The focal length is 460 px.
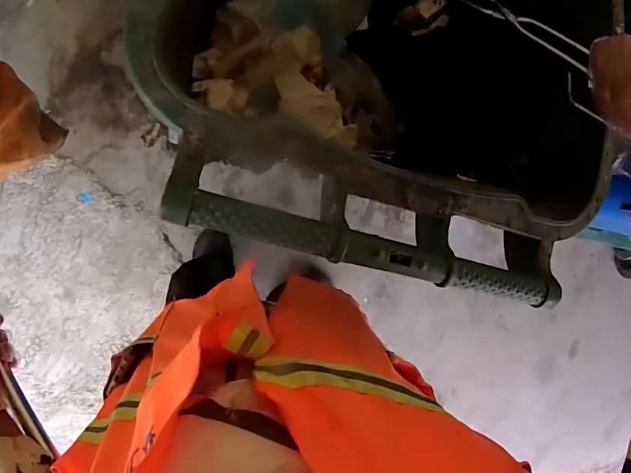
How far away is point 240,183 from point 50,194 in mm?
598

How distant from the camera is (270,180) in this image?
1.41 metres

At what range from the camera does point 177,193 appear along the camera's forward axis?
334 mm

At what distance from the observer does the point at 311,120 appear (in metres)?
0.75

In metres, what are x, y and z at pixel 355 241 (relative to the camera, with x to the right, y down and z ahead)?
(0.032, 0.004, 0.366)

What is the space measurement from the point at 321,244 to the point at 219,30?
510 mm

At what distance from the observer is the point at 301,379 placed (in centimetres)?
34.4

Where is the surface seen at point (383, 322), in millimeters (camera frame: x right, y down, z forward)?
(244, 309, 1628)

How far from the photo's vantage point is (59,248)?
125.5 cm

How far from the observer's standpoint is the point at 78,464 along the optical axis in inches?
12.85

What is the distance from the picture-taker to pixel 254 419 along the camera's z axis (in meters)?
0.29

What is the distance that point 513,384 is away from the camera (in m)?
1.84

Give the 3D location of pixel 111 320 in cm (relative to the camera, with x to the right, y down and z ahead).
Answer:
(-62.5, 26.5, 131.1)

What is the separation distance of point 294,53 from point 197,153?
434 millimetres

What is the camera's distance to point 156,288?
1.35m
